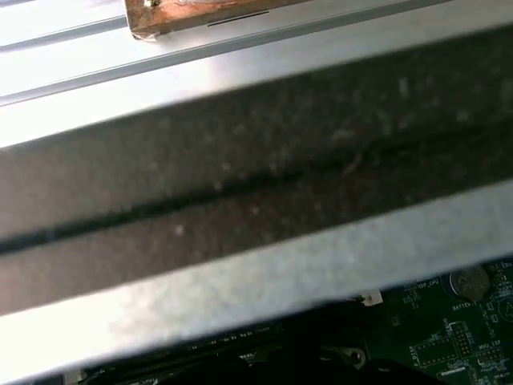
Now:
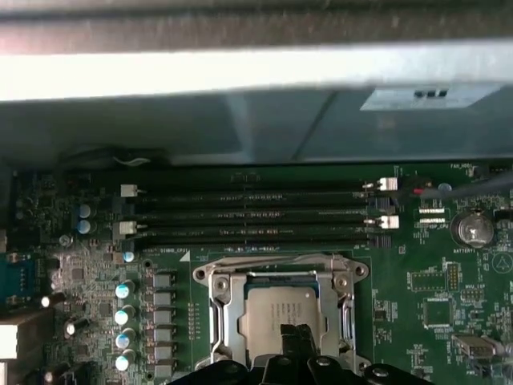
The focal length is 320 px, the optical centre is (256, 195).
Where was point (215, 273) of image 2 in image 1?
out of view
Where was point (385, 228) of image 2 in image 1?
[368, 305]
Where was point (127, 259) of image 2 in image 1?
out of view
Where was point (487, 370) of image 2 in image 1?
out of view
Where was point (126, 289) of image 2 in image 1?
out of view
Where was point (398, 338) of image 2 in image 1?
out of view
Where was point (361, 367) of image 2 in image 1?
out of view
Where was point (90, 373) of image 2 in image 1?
out of view
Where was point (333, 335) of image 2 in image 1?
out of view
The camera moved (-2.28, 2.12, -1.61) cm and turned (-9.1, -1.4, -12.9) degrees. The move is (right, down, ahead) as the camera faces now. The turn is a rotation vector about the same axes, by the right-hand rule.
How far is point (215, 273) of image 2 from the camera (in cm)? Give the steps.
In image 1: out of view, so can't triangulate
Depth by eye ≈ 18.4 cm
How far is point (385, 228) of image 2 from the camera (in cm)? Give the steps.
In image 1: (368, 305)
Lens distortion: small
Corrected for the turn = (368, 305) rotated by (9.1, 1.4, 12.9) degrees = (351, 274)
Parallax in y = 274 - 228 = 46 px
Pixels from centre = 274 - 195 = 79 px
Depth = (focal length · move down - pixels from centre · move ahead) / parallax = (320 · 2.12 - 79 · (-1.61)) / 46 = (678.4 - (-127.19)) / 46 = 805.59 / 46 = 17.5 cm
